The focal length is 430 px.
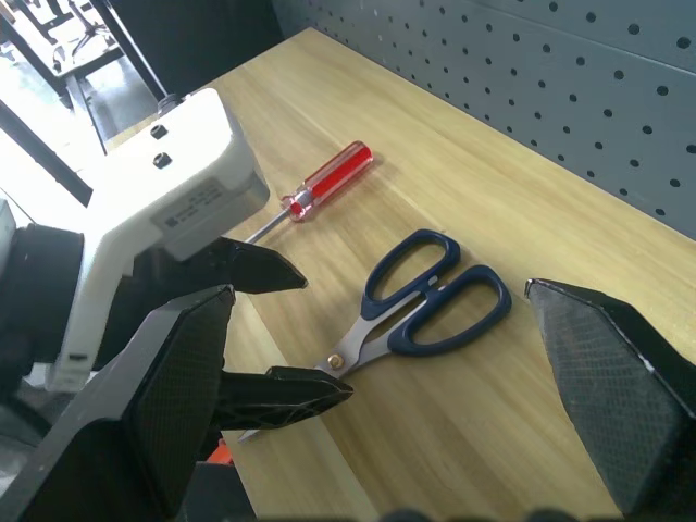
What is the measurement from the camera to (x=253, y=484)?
0.228m

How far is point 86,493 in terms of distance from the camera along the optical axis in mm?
57

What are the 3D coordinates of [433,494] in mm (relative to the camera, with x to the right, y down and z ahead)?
(44, 113, 205)

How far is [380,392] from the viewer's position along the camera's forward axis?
241 mm

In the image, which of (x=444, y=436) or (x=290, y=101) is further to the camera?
(x=290, y=101)

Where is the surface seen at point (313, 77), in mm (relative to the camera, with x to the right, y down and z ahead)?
(-30, -201, 465)

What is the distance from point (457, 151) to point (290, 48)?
298mm

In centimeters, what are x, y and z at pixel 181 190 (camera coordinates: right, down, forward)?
(-4.6, -2.0, 12.3)

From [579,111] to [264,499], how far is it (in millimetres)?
293

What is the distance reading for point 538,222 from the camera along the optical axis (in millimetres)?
282

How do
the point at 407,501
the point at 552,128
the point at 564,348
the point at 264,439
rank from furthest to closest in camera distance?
the point at 552,128
the point at 264,439
the point at 407,501
the point at 564,348

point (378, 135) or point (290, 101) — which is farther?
point (290, 101)

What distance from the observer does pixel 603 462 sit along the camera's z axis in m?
0.075

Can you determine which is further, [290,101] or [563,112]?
[290,101]

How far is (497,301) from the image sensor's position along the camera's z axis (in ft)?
0.833

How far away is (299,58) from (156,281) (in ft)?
1.412

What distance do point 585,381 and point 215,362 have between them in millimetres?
74

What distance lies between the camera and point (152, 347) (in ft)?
0.236

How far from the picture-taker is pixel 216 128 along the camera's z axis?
0.433 feet

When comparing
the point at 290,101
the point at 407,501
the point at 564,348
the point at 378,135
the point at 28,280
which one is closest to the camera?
the point at 564,348

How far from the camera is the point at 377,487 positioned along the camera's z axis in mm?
212

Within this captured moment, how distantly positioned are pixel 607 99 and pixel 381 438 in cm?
23.1

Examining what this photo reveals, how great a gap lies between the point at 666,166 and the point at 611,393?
0.227m
